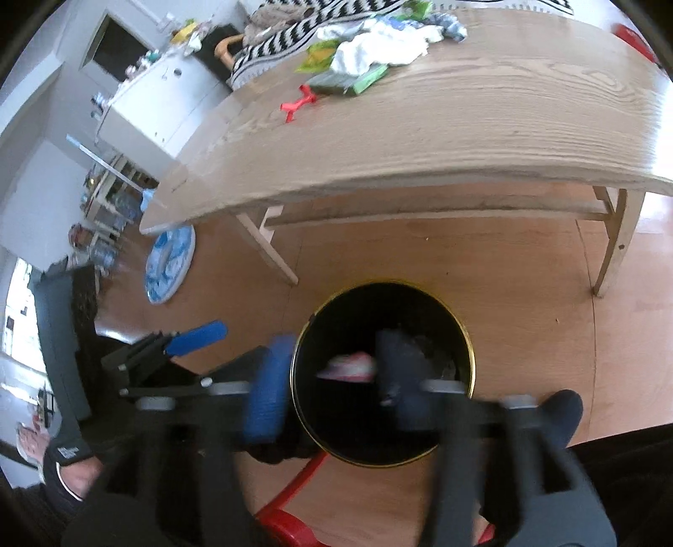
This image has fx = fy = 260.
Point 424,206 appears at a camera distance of 38.6 centimetres.
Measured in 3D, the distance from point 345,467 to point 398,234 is 60.4 centimetres.
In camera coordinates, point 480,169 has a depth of 13.0 centimetres.
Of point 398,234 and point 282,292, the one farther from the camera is point 282,292.
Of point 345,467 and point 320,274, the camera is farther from point 320,274.
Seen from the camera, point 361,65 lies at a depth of 20.4 centimetres.
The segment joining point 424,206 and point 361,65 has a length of 24.2 centimetres.
